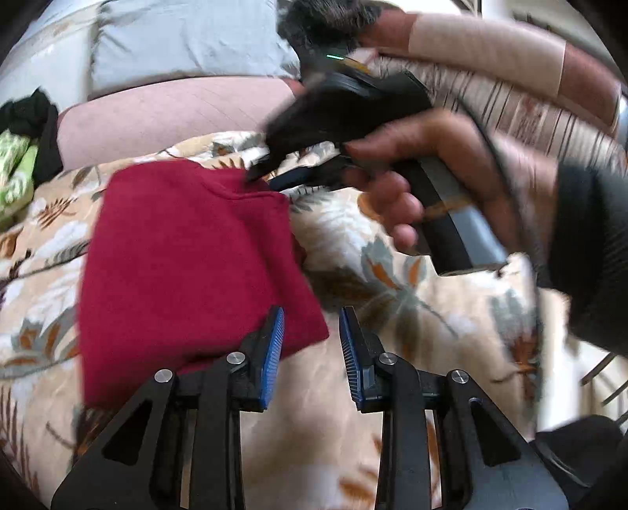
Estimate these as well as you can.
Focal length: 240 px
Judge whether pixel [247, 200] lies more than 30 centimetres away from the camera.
nope
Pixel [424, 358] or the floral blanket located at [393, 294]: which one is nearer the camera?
pixel [424, 358]
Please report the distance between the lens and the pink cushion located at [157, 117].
38.4 centimetres
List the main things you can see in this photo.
A folded red cloth, a leaf-patterned bed cover, several pillows or cushions, a black bundle, a green and white item, a person's hand holding a black gripper device, and a pair of black jaws with blue pads.
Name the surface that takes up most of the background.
A bed with a patterned cover
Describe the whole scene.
A folded dark red cloth, possibly a garment, is above a bed covered in leaf-patterned fabric, with pillows and cushions at the back. On the right, a hand in a dark sleeve holds a black handheld gripper whose tip is at the edge of the red cloth. Another gripper's black jaws with blue pads reach in from the bottom of the view.
